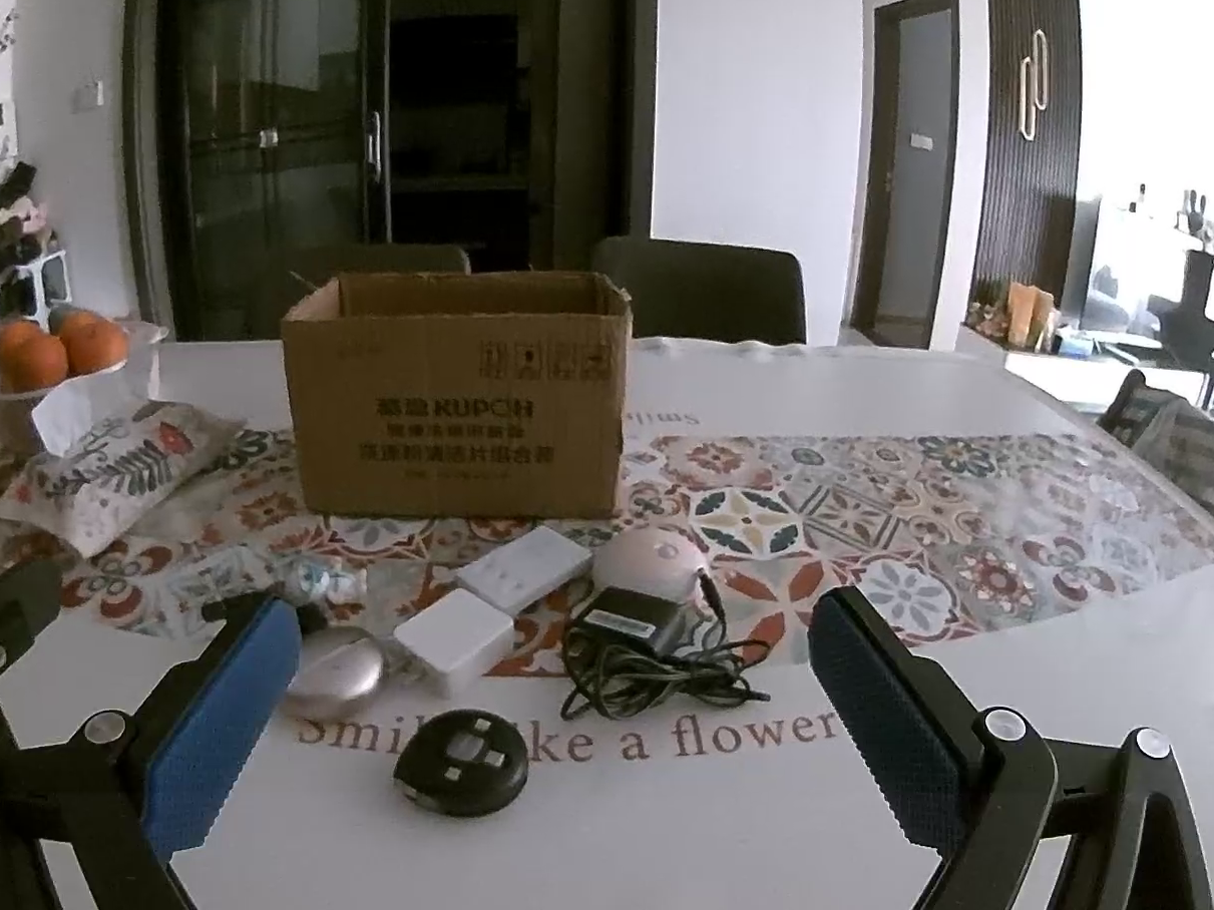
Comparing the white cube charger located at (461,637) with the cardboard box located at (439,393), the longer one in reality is the cardboard box.
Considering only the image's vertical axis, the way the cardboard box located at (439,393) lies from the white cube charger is up.
